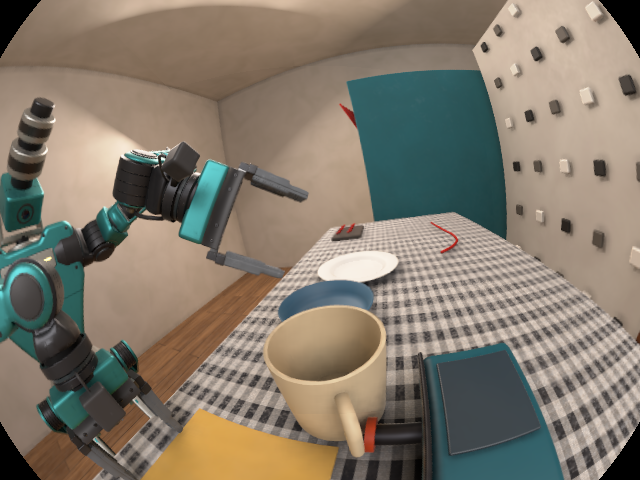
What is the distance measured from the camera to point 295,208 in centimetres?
274.2

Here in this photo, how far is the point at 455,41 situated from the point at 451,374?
3.28 m

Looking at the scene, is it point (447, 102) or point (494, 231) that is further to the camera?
point (494, 231)

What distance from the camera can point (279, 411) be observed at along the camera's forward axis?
0.21 metres

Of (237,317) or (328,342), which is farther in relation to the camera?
(237,317)

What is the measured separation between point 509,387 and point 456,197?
4.321 ft

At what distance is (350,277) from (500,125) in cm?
131.0

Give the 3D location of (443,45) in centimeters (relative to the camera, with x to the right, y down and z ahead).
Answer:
(151.3, -238.2, 166.2)

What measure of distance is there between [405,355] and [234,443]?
0.24 m

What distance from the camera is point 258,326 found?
0.41 m

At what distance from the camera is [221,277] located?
2547 millimetres

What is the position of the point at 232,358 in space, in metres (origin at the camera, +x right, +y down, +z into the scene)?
(-0.147, 0.199, 0.316)

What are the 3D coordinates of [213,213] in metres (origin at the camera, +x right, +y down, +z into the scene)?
(-0.117, -0.029, 0.224)

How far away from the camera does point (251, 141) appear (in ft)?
8.66

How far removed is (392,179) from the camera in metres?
1.25

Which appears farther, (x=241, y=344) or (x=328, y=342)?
(x=241, y=344)

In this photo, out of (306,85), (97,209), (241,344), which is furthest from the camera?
(306,85)

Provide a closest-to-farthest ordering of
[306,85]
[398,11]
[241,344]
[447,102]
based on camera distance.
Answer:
[241,344], [447,102], [398,11], [306,85]

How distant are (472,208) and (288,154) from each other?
2.13 meters

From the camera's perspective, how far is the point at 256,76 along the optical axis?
2.22 meters

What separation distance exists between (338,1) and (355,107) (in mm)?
1204

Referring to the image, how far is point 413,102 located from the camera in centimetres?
108.2

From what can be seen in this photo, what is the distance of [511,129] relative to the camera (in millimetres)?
788
